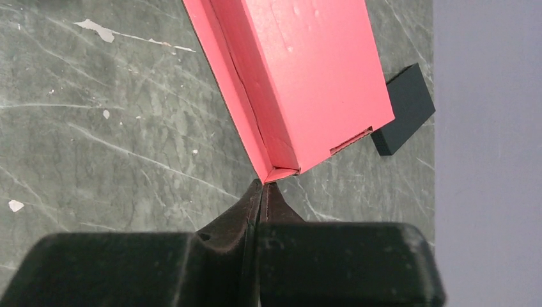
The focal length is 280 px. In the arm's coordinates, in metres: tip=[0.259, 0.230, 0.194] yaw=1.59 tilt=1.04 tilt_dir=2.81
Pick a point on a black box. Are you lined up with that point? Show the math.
Black box: at (411, 100)
Where the gripper would land, going straight down: (185, 179)
Offset right in the picture ~ 0.376 m
Offset up in the picture ~ 0.135 m
Picture right, in the arm's axes = (cos(yaw), sin(yaw)) = (cos(1.59), sin(1.59)) = (-0.019, 1.000)
Picture up, in the arm's axes = (-sin(yaw), cos(yaw)) = (-1.000, -0.019)
Move = offset right * picture right + offset up * picture up = 0.376 * (-0.019, 1.000) + 0.135 * (-1.000, -0.019) = (-0.142, 0.373) m
Target = tip + move = (0.259, 0.230) + (-0.142, 0.373) = (0.117, 0.603) m
Distance to move = sqrt((-0.142)**2 + 0.373**2) = 0.399 m
Lined up (within 0.02 m)? 0.399 >= 0.02, so no
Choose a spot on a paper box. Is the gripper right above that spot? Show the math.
Paper box: at (313, 109)
Where the gripper would land, going straight down: (185, 179)
Offset right in the picture ~ 0.017 m
Offset up in the picture ~ 0.041 m
Picture right, in the arm's axes = (cos(yaw), sin(yaw)) = (cos(1.59), sin(1.59)) = (-0.019, 1.000)
Picture up, in the arm's axes = (-sin(yaw), cos(yaw)) = (-1.000, -0.019)
Move = offset right * picture right + offset up * picture up = 0.017 * (-0.019, 1.000) + 0.041 * (-1.000, -0.019) = (-0.041, 0.016) m
Target = tip + move = (0.259, 0.230) + (-0.041, 0.016) = (0.218, 0.246) m
Distance to move = sqrt((-0.041)**2 + 0.016**2) = 0.044 m
Lined up (within 0.02 m)? 0.044 >= 0.02, so no
